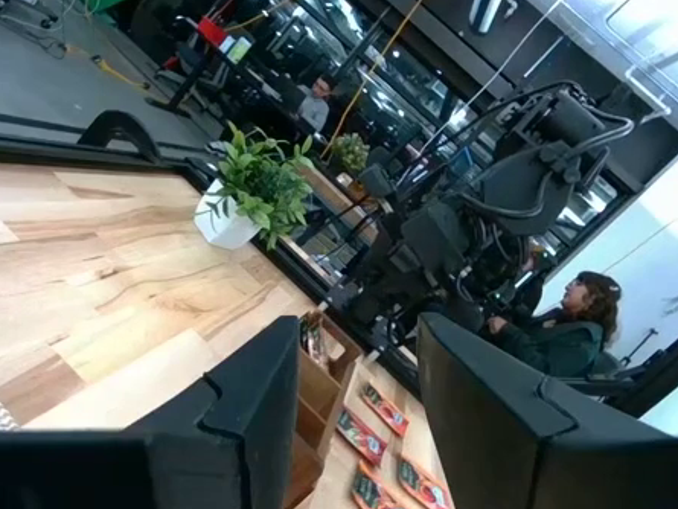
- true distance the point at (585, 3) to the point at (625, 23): 28.8 centimeters
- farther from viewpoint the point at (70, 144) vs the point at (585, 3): the point at (585, 3)
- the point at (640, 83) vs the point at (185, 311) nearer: the point at (185, 311)
